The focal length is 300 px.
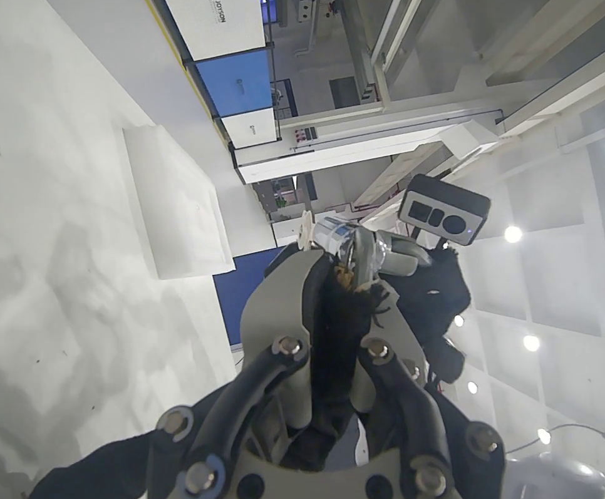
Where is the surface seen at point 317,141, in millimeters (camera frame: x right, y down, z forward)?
(256, -1851, 5292)

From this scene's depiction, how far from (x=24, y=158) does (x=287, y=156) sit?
5.433m

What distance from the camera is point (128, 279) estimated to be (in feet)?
1.059

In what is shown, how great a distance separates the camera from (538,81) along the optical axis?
4.181 meters

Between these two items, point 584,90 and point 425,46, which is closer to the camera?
point 584,90

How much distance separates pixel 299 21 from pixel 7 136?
725.1 cm

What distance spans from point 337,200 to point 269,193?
1.676m

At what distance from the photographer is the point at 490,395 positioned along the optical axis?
542.5cm

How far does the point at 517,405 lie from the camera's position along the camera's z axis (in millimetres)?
4781

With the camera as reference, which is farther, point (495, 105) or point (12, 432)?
point (495, 105)

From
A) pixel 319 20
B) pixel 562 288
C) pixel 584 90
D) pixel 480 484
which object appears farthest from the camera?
pixel 319 20

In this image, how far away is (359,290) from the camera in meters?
0.114

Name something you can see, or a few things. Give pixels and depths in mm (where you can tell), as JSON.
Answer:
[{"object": "white tray", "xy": [173, 211], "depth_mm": 406}, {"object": "cylinder", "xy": [334, 232]}]

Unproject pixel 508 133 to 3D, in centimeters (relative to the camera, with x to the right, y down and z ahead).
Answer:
(292.1, -165.7, 415.7)

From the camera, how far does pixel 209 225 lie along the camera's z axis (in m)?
0.575

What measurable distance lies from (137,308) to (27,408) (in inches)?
6.43

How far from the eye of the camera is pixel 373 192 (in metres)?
7.501

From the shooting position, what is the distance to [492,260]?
519.2 cm
